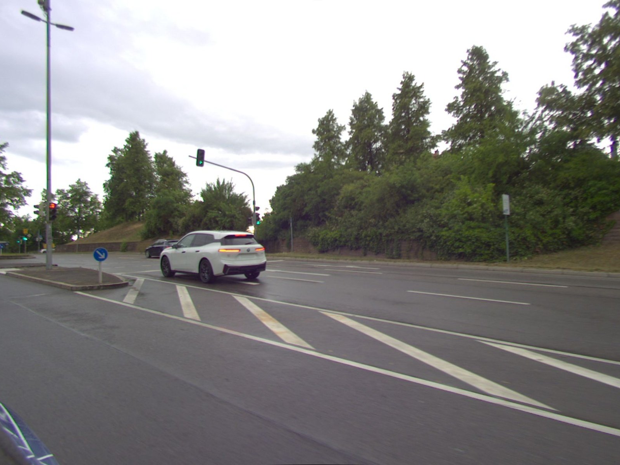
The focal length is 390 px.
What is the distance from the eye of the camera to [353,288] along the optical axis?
10.8m

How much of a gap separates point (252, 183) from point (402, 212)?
11.5 meters

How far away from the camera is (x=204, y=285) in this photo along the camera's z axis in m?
12.1

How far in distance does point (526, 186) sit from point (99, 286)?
1834 centimetres

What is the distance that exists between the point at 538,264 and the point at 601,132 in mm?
6728

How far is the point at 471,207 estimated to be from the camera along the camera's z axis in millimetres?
18134

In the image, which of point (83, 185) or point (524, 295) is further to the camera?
point (83, 185)

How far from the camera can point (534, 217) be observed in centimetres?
1645

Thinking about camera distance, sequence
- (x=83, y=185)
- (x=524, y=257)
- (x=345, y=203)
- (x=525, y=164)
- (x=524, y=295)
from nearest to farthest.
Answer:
1. (x=524, y=295)
2. (x=524, y=257)
3. (x=525, y=164)
4. (x=345, y=203)
5. (x=83, y=185)

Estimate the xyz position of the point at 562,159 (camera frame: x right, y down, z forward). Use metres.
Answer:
(12.15, -3.43, 18.29)

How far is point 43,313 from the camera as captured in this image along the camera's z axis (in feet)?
26.6

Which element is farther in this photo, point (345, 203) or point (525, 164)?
point (345, 203)

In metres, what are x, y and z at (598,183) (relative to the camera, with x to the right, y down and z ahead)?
(12.29, -2.03, 16.14)

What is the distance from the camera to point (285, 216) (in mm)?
33788

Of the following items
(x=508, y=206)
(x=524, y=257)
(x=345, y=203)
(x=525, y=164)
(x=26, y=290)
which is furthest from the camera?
(x=345, y=203)

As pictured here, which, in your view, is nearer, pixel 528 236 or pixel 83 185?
pixel 528 236

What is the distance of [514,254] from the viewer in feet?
53.7

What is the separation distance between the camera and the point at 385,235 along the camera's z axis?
2058cm

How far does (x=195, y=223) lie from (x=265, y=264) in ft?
97.1

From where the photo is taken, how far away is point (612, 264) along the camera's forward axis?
13.5 m

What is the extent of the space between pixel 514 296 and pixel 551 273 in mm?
5583

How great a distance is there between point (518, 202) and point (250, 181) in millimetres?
17029

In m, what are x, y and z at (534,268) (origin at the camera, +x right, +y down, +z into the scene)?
(8.25, 1.30, 14.02)
